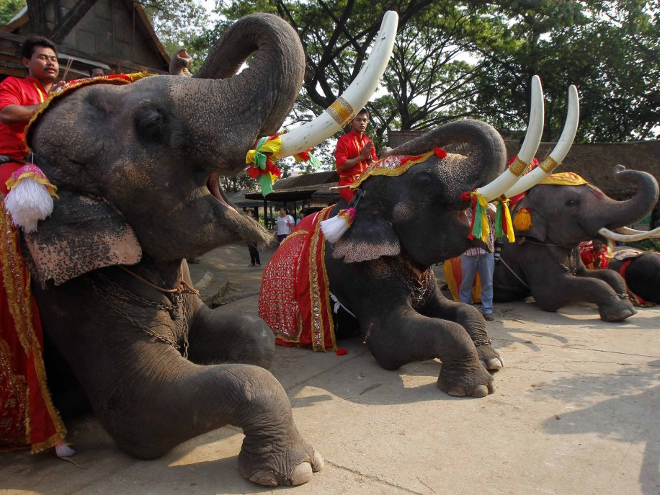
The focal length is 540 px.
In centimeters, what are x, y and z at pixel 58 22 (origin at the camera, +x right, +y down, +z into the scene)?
(-452, -374, 895)

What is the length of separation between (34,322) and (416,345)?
2292 millimetres

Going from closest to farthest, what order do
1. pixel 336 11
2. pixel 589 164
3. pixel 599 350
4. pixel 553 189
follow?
1. pixel 599 350
2. pixel 553 189
3. pixel 589 164
4. pixel 336 11

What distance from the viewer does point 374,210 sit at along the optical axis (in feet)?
13.8

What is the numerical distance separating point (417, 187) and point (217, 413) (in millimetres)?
2436

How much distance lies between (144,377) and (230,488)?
0.61 m

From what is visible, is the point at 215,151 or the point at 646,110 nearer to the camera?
the point at 215,151

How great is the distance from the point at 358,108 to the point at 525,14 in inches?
548

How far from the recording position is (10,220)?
2449 mm

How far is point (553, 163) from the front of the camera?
5058 millimetres

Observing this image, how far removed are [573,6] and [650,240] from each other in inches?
236

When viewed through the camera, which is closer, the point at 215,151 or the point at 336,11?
the point at 215,151

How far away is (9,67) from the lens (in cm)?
915

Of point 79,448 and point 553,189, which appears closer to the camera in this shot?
point 79,448

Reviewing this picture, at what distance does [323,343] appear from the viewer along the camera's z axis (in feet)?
14.6

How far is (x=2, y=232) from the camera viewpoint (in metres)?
2.46

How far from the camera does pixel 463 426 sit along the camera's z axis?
2.86m

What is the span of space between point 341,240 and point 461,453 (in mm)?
2011

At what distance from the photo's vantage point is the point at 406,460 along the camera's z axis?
250 cm

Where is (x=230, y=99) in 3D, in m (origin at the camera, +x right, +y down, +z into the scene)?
(-0.42, -0.63, 2.28)

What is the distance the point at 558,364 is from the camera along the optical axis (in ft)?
12.9

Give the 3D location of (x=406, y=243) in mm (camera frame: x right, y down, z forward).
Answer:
(594, -33, 4139)

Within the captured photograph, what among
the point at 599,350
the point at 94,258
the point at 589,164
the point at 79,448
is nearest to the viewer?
the point at 94,258
